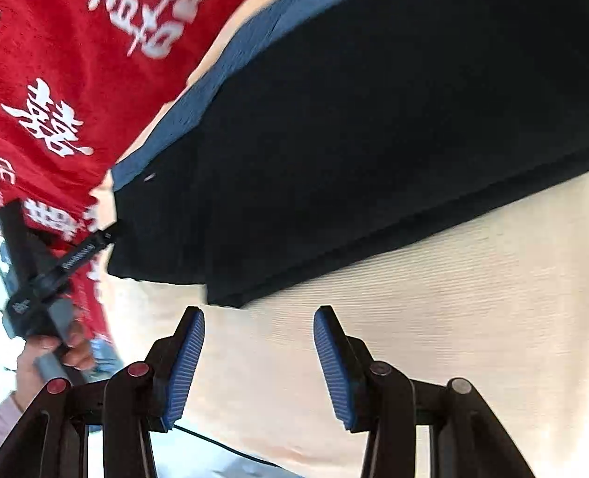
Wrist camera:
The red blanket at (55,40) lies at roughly nineteen centimetres from the camera.
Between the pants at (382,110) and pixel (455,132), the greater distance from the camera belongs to the pants at (382,110).
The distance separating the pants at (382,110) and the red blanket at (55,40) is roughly thirty-eight centimetres.
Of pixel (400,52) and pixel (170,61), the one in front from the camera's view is pixel (400,52).
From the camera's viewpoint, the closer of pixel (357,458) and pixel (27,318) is pixel (357,458).
